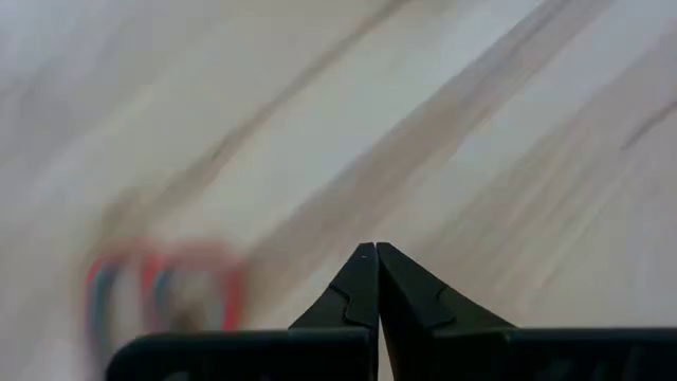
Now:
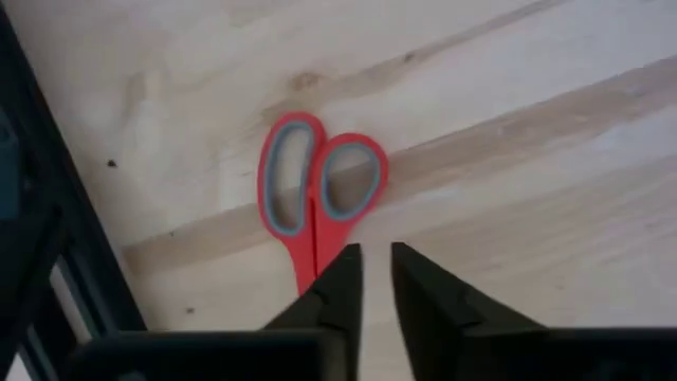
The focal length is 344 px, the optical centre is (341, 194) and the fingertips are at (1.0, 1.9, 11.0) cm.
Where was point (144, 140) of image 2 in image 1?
out of view
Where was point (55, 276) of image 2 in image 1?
out of view
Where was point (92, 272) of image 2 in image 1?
out of view
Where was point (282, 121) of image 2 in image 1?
[107, 251]
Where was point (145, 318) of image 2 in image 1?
out of view
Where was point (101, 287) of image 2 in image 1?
out of view
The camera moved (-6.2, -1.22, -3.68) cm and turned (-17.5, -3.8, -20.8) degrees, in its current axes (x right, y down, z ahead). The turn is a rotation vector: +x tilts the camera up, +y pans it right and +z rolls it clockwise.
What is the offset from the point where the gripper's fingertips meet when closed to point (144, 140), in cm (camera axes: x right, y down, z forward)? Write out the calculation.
In image 1: out of view, so can't triangulate
Estimated depth: about 20.4 cm
Right of the camera = (x - centre x) * depth / focal length = (144 - 341) * 20.4 / 344 = -11.7 cm
Down from the camera = (y - centre y) * depth / focal length = (140 - 194) * 20.4 / 344 = -3.2 cm
Offset = (right, down, depth) - fingertips = (-11.7, -3.2, 20.4) - (1.0, 1.9, 11.0) = (-12.7, -5.1, 9.4) cm
Between the fingers? no
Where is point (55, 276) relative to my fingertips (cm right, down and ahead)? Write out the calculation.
In image 1: out of view, so can't triangulate
Estimated depth: about 20.4 cm
Right of the camera: about -17.2 cm
Down from the camera: about 5.0 cm
Offset = (right, down, depth) - fingertips = (-17.2, 5.0, 20.4) - (1.0, 1.9, 11.0) = (-18.2, 3.1, 9.4) cm
Between the fingers? no
